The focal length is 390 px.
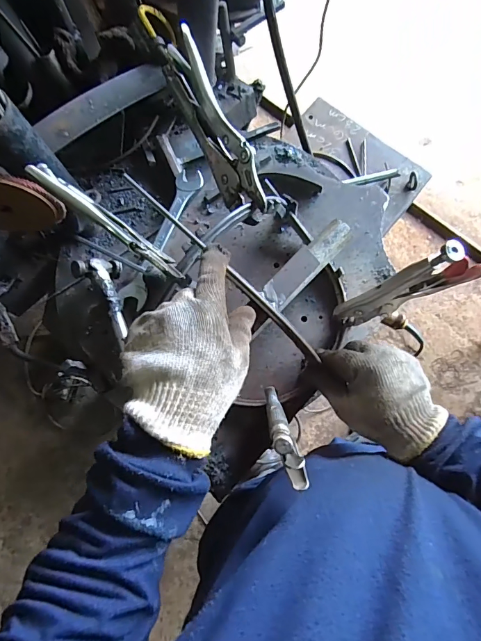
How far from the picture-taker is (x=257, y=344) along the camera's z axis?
0.483 meters

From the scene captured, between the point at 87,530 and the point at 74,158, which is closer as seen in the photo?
the point at 87,530

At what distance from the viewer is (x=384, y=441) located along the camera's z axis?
38.1 cm

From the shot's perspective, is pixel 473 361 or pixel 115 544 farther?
pixel 473 361

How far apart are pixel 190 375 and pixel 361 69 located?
245.9 cm

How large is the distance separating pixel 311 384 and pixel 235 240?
0.699ft

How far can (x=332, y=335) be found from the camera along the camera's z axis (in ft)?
1.550

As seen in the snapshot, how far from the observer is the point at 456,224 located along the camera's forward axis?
1.359m

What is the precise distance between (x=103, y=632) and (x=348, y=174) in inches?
34.65

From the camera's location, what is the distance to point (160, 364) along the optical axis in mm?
284

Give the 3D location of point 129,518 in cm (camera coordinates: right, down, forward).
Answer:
(-7.3, 13.1, 25.7)

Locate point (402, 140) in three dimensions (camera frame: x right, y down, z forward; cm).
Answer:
(65.4, -72.7, 158.0)

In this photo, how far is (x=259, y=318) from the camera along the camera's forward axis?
388 mm

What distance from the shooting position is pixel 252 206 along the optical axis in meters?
0.411

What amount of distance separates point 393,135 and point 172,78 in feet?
5.047

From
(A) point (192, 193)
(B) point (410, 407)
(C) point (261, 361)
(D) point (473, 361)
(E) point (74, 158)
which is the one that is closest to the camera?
(B) point (410, 407)

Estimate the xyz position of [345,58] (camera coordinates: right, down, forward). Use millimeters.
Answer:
(618, -1550, 2306)

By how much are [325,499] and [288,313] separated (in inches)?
9.23

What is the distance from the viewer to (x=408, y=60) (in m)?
2.047

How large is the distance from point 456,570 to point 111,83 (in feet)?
2.144

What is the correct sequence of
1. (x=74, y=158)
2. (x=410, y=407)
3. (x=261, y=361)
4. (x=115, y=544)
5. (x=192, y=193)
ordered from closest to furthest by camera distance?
(x=115, y=544) → (x=410, y=407) → (x=261, y=361) → (x=192, y=193) → (x=74, y=158)

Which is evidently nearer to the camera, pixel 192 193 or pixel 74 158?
pixel 192 193

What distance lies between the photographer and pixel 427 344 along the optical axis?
1.297 meters
